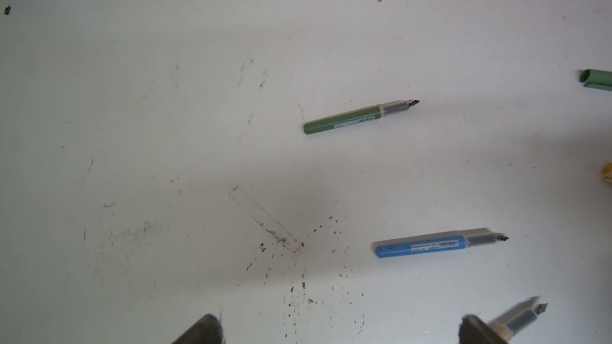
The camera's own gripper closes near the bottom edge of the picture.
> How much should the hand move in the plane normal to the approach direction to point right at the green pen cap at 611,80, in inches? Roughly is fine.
12 to the right and 3 up
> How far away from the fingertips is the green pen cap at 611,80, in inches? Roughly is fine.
15
